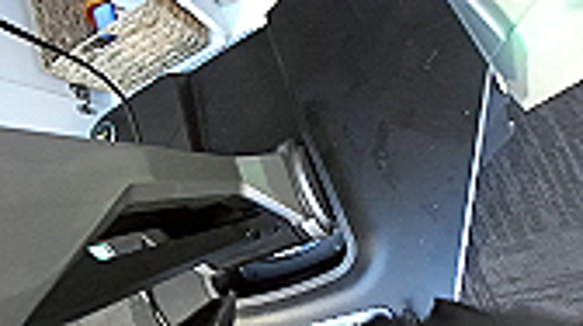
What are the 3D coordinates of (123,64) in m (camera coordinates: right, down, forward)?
(-0.360, -0.229, 0.679)

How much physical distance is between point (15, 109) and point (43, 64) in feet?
0.387

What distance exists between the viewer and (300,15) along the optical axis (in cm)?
45.8

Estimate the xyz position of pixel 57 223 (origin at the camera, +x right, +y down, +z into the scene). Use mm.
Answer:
(-83, 21, 111)

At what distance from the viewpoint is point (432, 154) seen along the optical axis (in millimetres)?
358

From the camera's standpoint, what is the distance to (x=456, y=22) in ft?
1.208

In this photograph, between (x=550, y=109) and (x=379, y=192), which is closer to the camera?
(x=379, y=192)

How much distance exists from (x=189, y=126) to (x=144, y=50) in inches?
10.86

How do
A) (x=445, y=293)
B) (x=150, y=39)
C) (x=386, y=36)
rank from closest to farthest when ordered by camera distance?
(x=445, y=293)
(x=386, y=36)
(x=150, y=39)

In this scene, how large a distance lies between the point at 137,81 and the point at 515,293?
0.952 meters

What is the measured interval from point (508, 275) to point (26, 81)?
3.403 feet

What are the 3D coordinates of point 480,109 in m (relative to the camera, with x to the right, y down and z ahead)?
(0.226, -0.065, 0.345)

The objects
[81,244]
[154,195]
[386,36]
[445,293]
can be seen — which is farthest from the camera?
[386,36]

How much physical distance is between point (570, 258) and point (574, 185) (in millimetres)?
134

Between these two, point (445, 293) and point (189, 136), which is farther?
point (189, 136)

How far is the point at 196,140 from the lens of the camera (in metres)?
0.511

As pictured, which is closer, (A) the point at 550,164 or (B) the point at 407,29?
(B) the point at 407,29

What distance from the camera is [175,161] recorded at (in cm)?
18.7

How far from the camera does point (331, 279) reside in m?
0.354

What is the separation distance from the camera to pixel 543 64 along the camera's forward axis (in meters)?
0.398

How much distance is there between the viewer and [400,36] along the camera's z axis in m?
0.392

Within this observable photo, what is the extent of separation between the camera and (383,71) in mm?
395

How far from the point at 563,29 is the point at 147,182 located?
45.0cm
